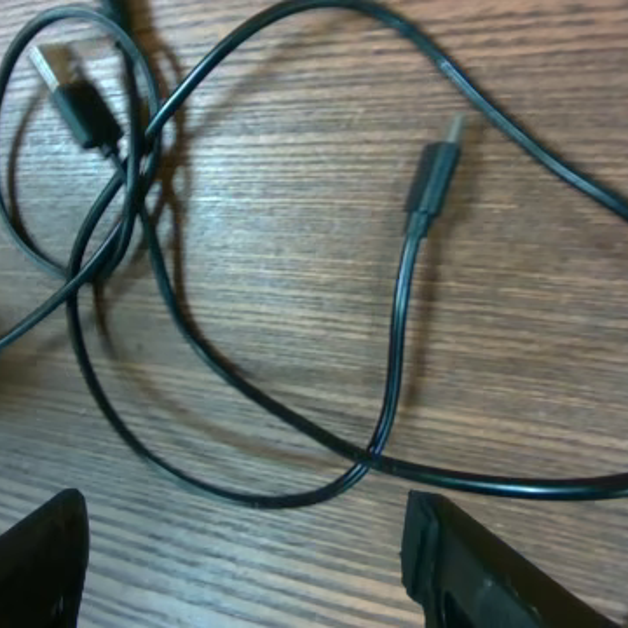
1. How far the fingers are from the small plug at column 75, row 96?
[1] 3 in
[2] 5 in
[2] 5 in
